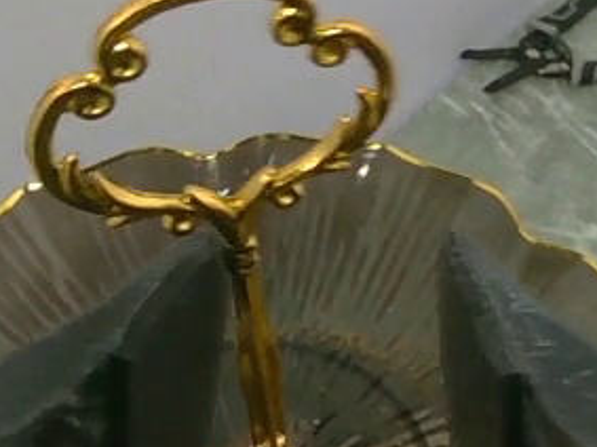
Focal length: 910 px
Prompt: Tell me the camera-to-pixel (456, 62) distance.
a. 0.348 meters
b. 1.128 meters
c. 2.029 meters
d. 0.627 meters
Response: d

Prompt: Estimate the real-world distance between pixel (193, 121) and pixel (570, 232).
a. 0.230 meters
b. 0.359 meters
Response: a

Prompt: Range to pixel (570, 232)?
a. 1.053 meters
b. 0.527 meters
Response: b

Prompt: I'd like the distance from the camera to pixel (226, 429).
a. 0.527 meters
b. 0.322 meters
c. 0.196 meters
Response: c

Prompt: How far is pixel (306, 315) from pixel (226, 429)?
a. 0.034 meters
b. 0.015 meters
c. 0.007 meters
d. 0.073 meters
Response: a

